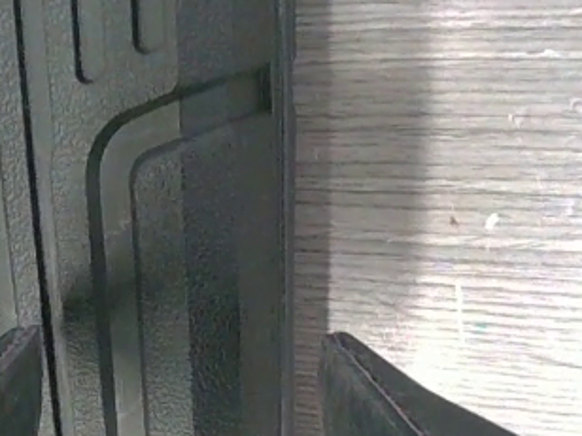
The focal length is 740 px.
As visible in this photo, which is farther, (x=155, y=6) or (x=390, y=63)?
(x=390, y=63)

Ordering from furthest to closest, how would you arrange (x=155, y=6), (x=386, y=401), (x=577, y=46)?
(x=577, y=46) → (x=155, y=6) → (x=386, y=401)

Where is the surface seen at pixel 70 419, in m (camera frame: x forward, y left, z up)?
(0.155, 0.048, -0.044)

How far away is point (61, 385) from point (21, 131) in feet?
0.180

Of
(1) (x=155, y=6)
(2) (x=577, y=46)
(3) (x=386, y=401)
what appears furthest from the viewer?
(2) (x=577, y=46)

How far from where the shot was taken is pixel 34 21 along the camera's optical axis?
136 mm

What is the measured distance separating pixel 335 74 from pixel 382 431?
0.111 m

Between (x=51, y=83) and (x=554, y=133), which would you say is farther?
(x=554, y=133)

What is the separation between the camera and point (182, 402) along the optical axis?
0.148m

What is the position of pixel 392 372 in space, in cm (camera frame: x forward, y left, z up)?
(12.0, -1.6, -2.5)

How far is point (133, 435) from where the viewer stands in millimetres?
152

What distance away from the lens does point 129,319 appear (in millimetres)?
146

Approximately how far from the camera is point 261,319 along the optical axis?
155mm

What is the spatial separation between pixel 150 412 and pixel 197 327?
0.88 inches

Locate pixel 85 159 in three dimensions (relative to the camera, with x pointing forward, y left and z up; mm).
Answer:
(140, 40, 11)

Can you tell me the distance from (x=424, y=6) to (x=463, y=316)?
78mm

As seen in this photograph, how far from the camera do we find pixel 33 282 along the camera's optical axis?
0.488 feet

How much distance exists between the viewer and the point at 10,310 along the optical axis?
0.152m

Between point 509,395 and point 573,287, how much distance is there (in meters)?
0.033

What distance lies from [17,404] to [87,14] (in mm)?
72

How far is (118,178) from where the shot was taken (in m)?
0.140

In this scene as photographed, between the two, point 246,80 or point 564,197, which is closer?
point 246,80

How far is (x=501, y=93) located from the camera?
185 mm
